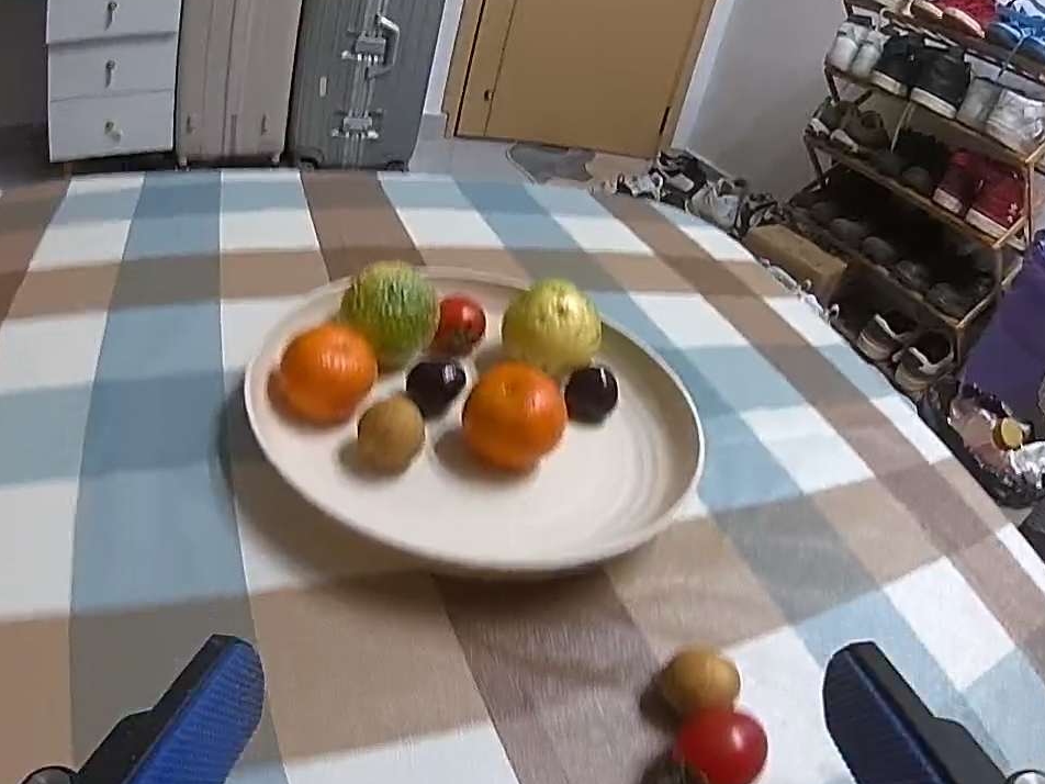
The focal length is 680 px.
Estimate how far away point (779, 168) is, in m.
2.140
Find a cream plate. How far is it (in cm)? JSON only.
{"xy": [561, 516], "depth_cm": 27.3}
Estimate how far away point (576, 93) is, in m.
2.282
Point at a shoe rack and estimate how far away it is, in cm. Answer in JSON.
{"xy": [945, 121], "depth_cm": 125.8}
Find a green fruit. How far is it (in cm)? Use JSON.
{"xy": [391, 308], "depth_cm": 29.6}
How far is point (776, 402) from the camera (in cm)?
39.5
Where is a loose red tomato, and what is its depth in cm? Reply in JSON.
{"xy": [720, 750], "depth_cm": 18.0}
